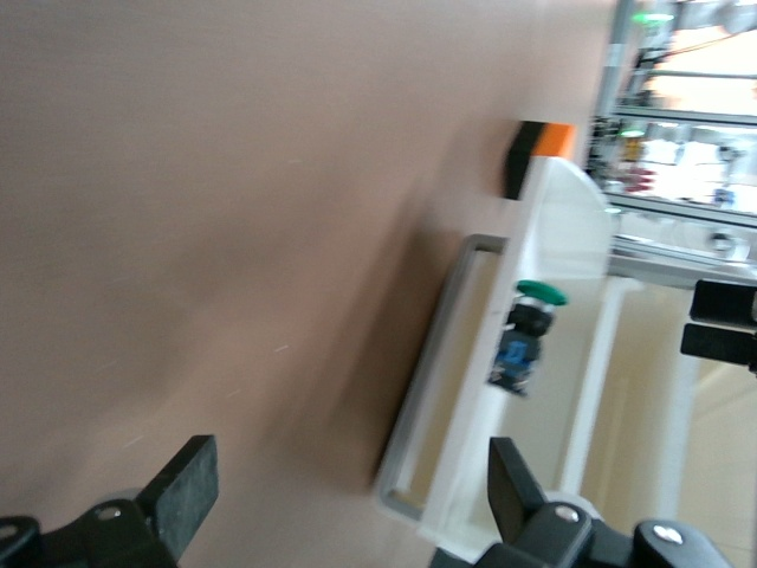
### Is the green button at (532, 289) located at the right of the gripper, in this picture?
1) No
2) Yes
2

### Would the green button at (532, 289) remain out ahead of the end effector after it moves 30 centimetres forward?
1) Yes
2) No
2

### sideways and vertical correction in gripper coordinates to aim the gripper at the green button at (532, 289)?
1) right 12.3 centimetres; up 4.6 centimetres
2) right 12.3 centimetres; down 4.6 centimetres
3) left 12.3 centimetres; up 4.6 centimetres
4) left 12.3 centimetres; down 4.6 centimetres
1

